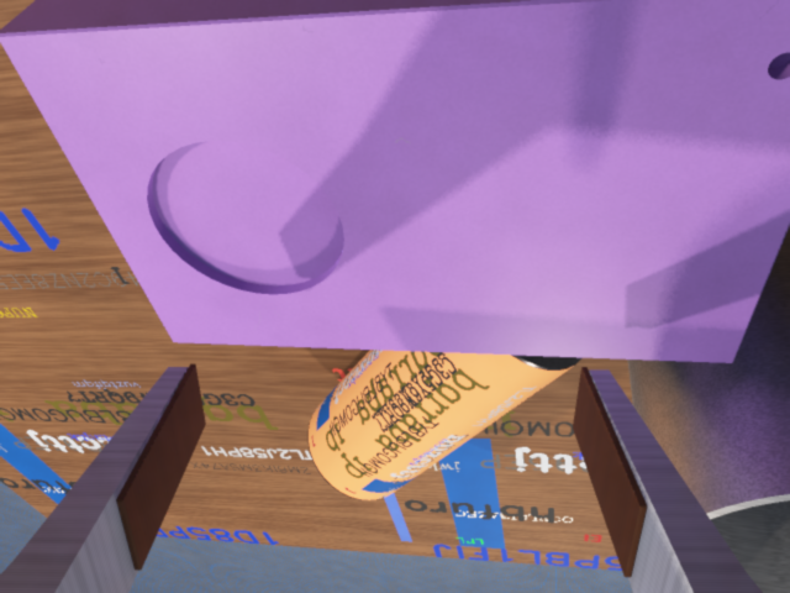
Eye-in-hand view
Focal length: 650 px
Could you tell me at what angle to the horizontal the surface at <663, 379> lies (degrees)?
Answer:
90
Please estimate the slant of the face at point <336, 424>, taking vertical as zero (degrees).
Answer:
28
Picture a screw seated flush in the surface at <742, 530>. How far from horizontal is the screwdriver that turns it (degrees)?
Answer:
0
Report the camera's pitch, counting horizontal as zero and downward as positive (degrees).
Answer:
42
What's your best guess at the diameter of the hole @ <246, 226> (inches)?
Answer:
1.9
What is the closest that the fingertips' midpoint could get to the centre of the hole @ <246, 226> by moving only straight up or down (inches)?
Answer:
1.7
